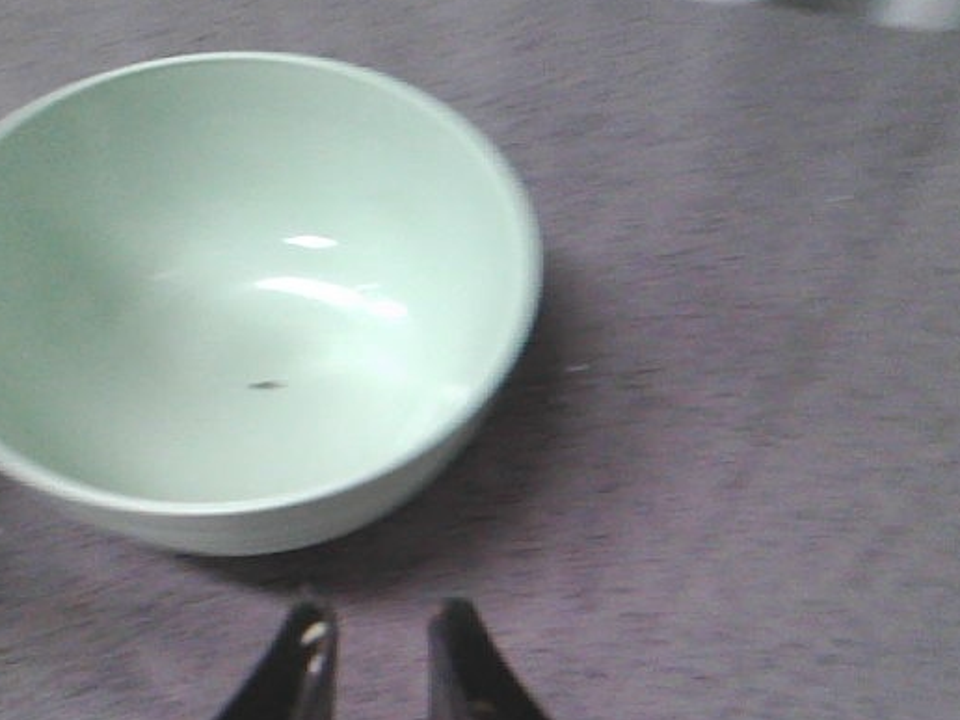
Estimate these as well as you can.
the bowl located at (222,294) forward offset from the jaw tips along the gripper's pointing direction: 27.3 cm
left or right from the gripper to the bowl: left
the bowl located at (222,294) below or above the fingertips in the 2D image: above
